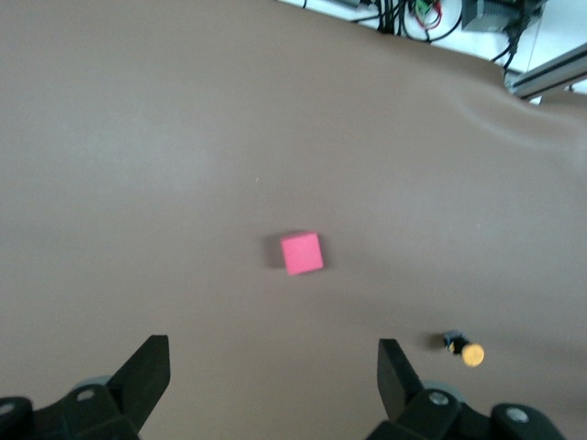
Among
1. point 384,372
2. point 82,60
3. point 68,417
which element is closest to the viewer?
point 68,417

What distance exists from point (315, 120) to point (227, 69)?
0.579ft

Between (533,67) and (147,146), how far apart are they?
741mm

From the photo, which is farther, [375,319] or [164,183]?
[375,319]

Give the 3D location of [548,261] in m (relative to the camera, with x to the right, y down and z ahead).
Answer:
(0.501, 0.075, 0.702)

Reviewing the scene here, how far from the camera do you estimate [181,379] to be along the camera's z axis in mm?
649

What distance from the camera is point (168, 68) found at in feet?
2.004

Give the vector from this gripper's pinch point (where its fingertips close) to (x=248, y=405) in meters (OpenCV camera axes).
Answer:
(-0.080, 0.279, 0.500)

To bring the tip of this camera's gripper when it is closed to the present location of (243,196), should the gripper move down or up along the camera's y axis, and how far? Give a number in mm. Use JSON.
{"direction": "up", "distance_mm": 111}

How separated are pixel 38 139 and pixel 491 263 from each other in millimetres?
854

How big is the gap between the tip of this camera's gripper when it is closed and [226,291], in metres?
0.499

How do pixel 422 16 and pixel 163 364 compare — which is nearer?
pixel 163 364

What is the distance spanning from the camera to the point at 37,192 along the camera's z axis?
605 mm

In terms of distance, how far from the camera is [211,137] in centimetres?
62.5

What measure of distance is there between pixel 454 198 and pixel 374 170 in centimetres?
16.5

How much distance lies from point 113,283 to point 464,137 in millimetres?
698

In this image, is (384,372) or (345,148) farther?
(345,148)

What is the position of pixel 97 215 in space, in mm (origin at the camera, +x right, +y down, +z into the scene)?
(-347, -14, 617)

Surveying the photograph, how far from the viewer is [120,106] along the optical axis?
1.993 ft

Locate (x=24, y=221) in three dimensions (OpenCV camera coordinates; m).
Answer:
(-0.468, -0.005, 0.606)

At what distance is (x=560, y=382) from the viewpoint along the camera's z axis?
721 millimetres

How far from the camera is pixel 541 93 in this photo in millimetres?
618

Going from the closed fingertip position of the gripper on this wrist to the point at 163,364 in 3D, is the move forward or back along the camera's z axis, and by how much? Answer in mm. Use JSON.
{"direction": "back", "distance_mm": 19}

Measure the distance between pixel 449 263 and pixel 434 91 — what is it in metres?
0.327

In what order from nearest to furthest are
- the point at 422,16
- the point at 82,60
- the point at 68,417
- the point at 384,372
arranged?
the point at 68,417 → the point at 384,372 → the point at 82,60 → the point at 422,16

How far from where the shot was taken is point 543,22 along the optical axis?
68.0cm

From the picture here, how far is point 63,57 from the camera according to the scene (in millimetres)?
594
